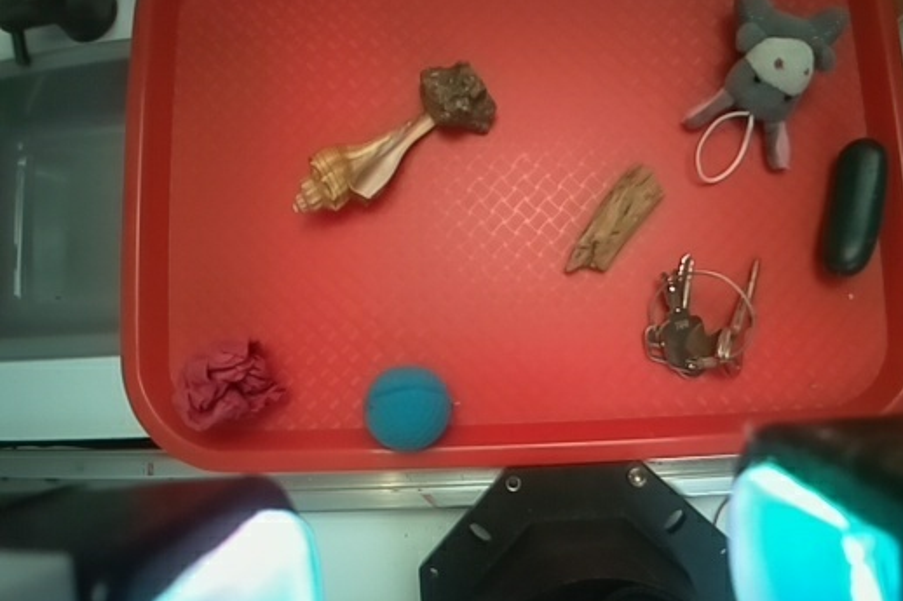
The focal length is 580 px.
| camera depth of the seashell (mm) | 278 |
